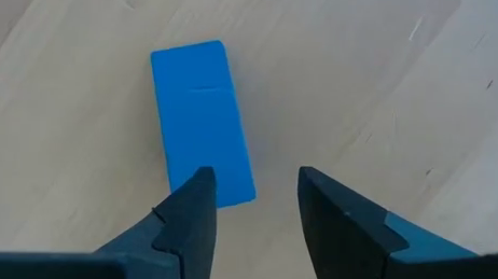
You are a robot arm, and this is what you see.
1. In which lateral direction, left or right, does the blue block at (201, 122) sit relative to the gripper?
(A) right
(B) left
B
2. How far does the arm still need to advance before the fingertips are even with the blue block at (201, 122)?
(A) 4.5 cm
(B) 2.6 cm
B
